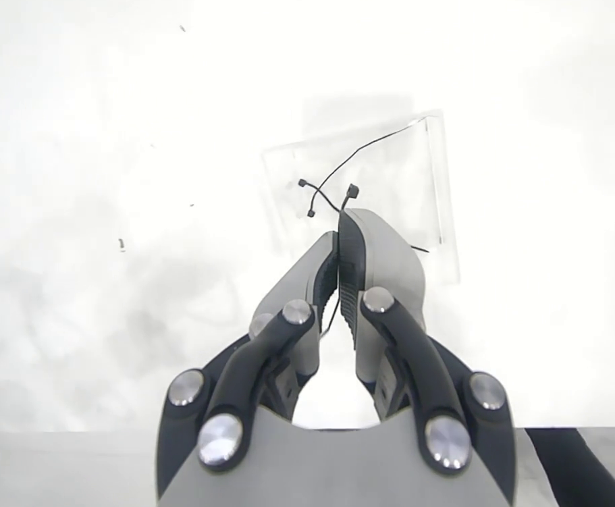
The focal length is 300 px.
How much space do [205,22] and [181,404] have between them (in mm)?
197

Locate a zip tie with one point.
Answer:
(352, 190)

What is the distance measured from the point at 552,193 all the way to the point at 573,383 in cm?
15.3

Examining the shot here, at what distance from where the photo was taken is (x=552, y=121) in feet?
0.479

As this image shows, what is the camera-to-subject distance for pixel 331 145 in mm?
183

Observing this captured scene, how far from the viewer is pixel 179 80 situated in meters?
0.190

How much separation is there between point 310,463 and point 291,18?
0.197 m

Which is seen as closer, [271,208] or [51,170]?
[271,208]

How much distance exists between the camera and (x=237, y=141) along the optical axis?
0.649 feet

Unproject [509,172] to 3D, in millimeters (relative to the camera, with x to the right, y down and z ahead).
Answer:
(121, -49, 163)

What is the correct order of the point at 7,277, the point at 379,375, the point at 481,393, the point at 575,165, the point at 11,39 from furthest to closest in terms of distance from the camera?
the point at 7,277 → the point at 11,39 → the point at 575,165 → the point at 379,375 → the point at 481,393

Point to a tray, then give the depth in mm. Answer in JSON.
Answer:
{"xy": [440, 176], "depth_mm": 174}

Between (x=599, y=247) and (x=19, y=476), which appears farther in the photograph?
(x=19, y=476)

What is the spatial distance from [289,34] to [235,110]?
0.182 feet

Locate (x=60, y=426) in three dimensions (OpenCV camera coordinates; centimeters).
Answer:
(-28.1, 19.6, 40.2)

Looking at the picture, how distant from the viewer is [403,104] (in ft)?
0.531

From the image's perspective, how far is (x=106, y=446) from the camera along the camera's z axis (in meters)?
1.783

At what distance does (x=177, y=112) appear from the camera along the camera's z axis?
19.9cm

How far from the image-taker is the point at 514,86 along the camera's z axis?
0.471 feet
